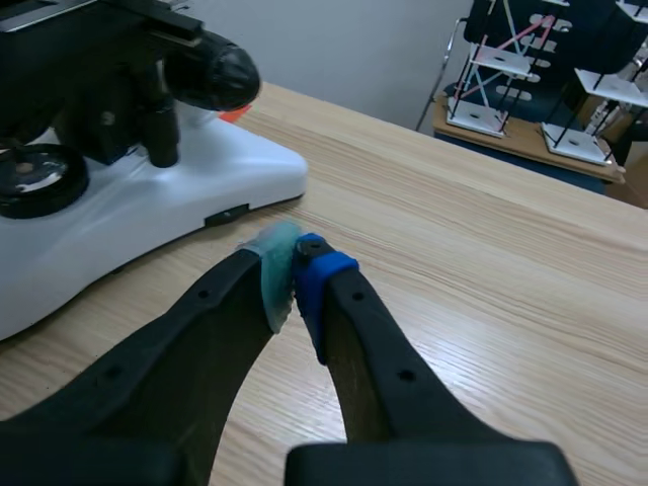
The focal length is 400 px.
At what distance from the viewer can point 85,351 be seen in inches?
10.67

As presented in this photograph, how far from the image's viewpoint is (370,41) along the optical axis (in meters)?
1.250

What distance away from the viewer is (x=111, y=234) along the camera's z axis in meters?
0.283

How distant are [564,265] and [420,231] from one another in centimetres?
14.7

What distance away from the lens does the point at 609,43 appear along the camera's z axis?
0.984 metres

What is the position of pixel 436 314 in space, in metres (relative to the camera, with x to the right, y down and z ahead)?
(0.089, 0.062, 0.333)

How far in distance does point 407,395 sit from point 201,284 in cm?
5.3

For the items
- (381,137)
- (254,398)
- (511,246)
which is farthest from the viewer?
(381,137)

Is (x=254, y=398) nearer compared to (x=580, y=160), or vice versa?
(x=254, y=398)

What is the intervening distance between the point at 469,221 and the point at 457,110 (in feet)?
2.629

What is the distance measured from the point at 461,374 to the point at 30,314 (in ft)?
1.003

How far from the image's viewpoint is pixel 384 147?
0.482 meters

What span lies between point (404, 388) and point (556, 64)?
50.45 inches

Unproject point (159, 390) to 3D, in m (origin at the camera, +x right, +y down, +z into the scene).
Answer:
(-0.029, 0.026, 0.068)

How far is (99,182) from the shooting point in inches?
11.20

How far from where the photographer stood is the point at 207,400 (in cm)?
8.5

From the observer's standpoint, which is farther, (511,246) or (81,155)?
(511,246)

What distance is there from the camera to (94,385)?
62mm

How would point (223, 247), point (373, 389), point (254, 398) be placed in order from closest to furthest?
1. point (373, 389)
2. point (254, 398)
3. point (223, 247)

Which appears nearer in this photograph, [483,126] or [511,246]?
[511,246]

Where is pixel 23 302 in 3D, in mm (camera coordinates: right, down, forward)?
(-198, 40, 252)

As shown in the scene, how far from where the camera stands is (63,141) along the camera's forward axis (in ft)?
0.960

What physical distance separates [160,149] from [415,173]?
285mm
